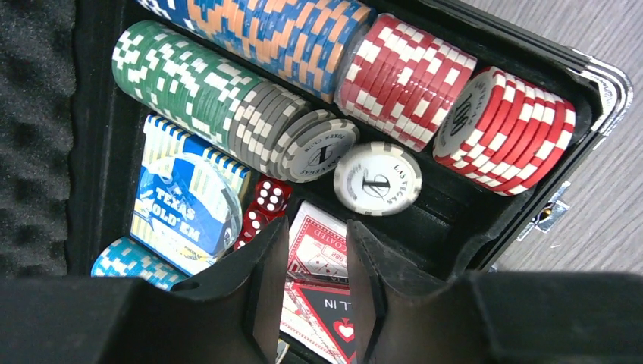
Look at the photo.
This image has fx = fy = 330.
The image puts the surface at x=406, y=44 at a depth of 111 millimeters.
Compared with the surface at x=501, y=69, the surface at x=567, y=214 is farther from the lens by 32 millimeters.
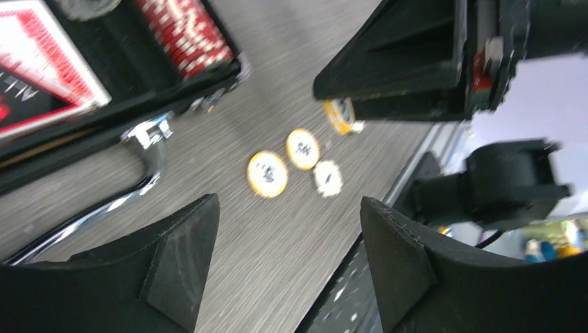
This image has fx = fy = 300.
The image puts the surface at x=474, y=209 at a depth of 322 millimeters.
